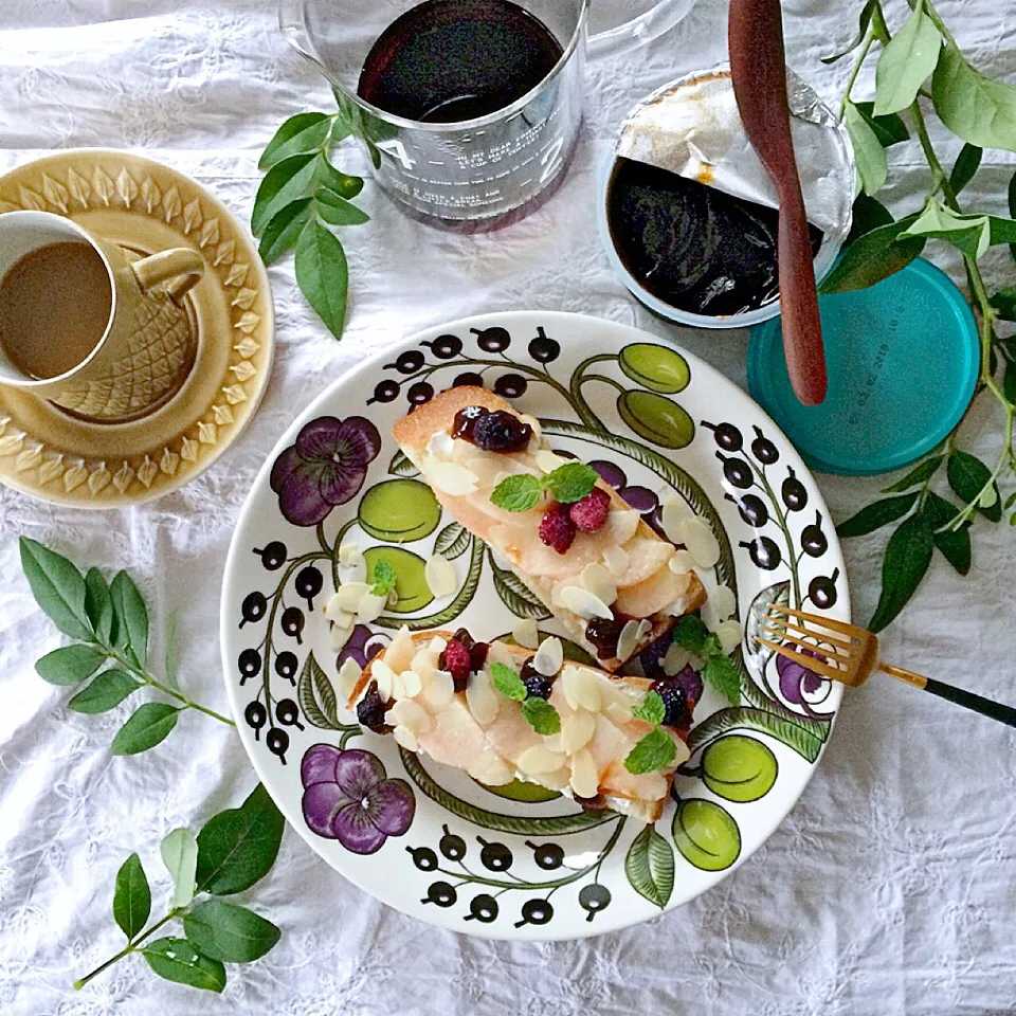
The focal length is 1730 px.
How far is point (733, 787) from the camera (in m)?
0.704
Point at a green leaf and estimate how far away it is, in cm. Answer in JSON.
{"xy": [323, 275], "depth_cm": 72.9}
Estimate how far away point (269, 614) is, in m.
0.721
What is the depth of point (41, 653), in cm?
75.4
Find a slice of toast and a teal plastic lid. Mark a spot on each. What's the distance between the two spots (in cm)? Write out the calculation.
Slice of toast: pixel (507, 730), depth ≈ 70.4 cm
Teal plastic lid: pixel (877, 373), depth ≈ 73.7 cm
Gap across the image ≈ 21.6 cm
Depth gap = 73.7 − 70.4 = 3.3 cm
Distance = √(gap across the image² + depth gap²) = √(21.6² + 3.3²) = 21.9 cm
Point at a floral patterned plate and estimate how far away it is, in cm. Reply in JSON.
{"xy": [403, 524], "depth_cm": 73.9}
